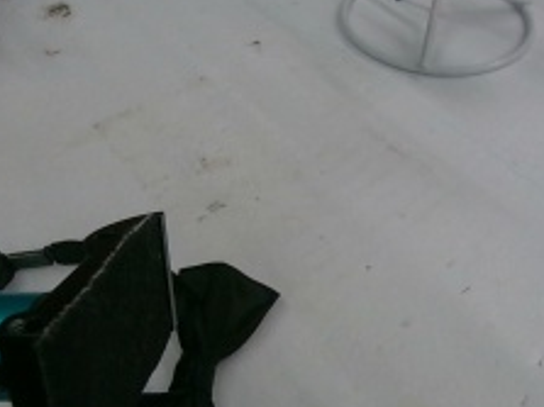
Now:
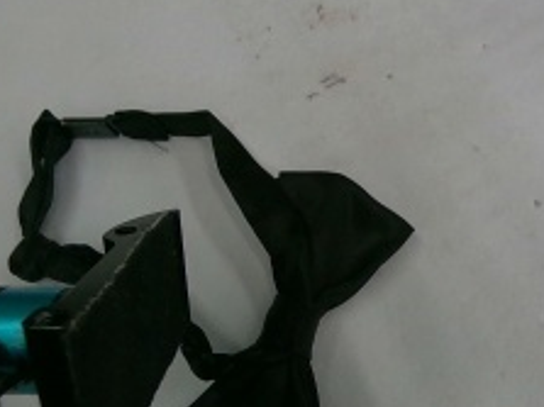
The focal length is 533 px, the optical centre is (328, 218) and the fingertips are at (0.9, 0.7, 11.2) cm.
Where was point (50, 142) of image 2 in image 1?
out of view
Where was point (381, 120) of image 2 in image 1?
[253, 228]
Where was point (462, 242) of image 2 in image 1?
[317, 300]
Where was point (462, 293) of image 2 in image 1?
[321, 335]
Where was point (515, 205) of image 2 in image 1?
[353, 271]
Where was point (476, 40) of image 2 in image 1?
[316, 167]
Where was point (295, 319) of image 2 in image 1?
[196, 364]
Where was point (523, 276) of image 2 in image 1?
[363, 318]
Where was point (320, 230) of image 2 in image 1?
[210, 302]
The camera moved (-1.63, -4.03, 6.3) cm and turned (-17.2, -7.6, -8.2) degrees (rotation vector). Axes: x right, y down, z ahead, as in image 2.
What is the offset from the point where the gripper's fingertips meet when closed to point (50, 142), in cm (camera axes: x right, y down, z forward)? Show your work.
Match in image 1: out of view, so can't triangulate
Depth by eye ≈ 17.9 cm
Right of the camera = (x - centre x) * depth / focal length = (50 - 328) * 17.9 / 533 = -9.3 cm
Down from the camera = (y - centre y) * depth / focal length = (142 - 218) * 17.9 / 533 = -2.6 cm
From the fingertips = (right, down, depth) - fingertips = (-9.3, -2.6, 17.9) - (0.9, 0.7, 11.2) = (-10.2, -3.3, 6.7) cm
If I closed now, would that point be between the fingertips? no
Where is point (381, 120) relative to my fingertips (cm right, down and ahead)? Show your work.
Match in image 1: (253, 228)
Lens distortion: small
Corrected for the turn = (253, 228) rotated by (17.2, 7.6, 8.2) degrees = (334, 59)
Shift in y = 59 - 120 = -61 px
Pixels from centre = 59 - 218 = -159 px
Depth = (focal length * move down - pixels from centre * move ahead) / shift = (533 * (-4.03) - (-159) * 6.3) / (-61) = (-2147.99 - (-1001.7)) / (-61) = -1146.29 / (-61) = 18.8 cm
Right of the camera = (x - centre x) * depth / focal length = (381 - 328) * 18.8 / 533 = 1.9 cm
Down from the camera = (y - centre y) * depth / focal length = (120 - 218) * 18.8 / 533 = -3.5 cm
From the fingertips = (right, down, depth) - fingertips = (1.9, -3.5, 18.8) - (0.9, 0.7, 11.2) = (1.0, -4.2, 7.6) cm
If I closed now, would that point be between the fingertips? no
